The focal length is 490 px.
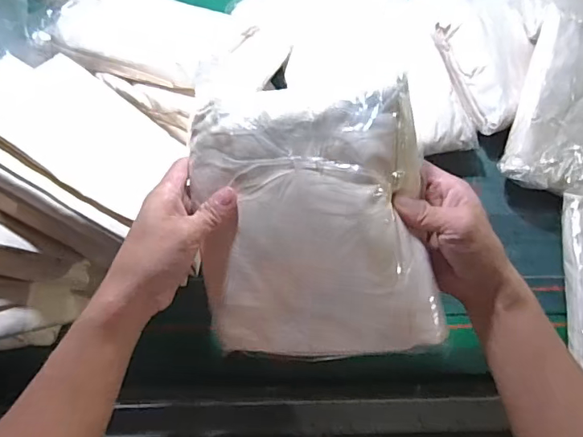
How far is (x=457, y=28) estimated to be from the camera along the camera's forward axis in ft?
2.172

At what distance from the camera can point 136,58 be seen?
607 mm

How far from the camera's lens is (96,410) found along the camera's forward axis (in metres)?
0.373

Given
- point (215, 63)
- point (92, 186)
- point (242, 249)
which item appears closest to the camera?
point (242, 249)

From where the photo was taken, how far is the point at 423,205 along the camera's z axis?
39.3 cm

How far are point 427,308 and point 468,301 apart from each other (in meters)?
0.043

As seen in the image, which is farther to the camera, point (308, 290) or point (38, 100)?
point (38, 100)

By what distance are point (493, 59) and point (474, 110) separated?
70mm

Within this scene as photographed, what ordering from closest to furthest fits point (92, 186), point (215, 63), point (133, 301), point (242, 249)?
point (133, 301) → point (242, 249) → point (92, 186) → point (215, 63)

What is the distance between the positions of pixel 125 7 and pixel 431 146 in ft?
1.448

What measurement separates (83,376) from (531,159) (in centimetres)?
54.1

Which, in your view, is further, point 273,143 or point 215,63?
point 215,63

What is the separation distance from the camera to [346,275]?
0.405 m

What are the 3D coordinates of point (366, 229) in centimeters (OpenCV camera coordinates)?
(5.9, 0.9, 38.4)

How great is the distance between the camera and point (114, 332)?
1.221ft

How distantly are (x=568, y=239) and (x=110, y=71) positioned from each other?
2.008ft

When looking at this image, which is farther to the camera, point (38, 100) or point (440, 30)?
point (440, 30)

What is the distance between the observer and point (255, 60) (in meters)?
0.666

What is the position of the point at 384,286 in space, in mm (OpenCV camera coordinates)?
(77, 56, 398)

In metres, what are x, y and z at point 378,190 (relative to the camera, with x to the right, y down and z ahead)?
(0.069, -0.022, 0.383)

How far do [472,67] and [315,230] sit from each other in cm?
39.6

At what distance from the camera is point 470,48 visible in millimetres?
651

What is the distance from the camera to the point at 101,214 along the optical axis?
0.447m
